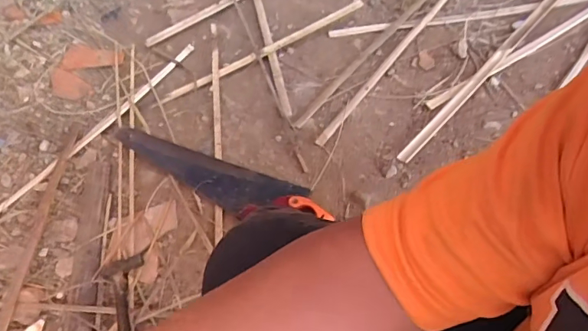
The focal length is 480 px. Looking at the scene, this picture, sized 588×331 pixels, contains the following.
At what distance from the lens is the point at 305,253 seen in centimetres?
37.6

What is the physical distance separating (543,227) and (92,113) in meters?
1.033

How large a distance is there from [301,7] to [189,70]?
0.324m

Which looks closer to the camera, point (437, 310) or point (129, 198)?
point (437, 310)

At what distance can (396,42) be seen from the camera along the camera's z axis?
3.657 ft

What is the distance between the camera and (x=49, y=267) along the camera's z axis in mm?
898

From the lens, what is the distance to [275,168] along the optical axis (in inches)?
38.39

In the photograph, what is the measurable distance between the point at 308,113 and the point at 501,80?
16.58 inches

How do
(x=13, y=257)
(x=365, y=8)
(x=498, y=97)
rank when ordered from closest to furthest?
(x=13, y=257)
(x=498, y=97)
(x=365, y=8)

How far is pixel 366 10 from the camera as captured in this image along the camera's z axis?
1.157m

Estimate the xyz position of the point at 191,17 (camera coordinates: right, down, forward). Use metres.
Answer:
(-0.261, -0.378, 1.212)

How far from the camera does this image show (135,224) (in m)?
0.929

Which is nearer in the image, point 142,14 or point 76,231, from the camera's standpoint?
point 76,231

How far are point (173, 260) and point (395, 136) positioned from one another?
509 mm

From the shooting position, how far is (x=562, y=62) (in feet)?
3.384

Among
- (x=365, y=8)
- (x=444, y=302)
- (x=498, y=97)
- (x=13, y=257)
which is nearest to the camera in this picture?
(x=444, y=302)

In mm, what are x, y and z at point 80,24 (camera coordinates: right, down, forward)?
(-570, -376, 1265)

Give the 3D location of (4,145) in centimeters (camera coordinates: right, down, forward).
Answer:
(-64.6, -4.5, 106.2)

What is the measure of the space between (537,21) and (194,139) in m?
0.825

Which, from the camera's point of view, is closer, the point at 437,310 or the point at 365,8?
the point at 437,310

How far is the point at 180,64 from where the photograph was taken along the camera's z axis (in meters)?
1.136

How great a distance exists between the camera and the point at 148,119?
1.063 m

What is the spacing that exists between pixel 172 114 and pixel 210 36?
0.753 feet
